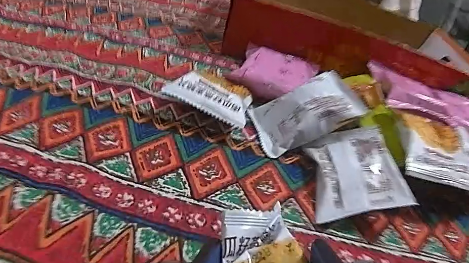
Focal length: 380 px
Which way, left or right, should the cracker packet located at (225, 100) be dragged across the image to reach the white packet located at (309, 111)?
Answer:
right
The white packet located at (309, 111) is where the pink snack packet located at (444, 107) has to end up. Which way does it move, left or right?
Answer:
left
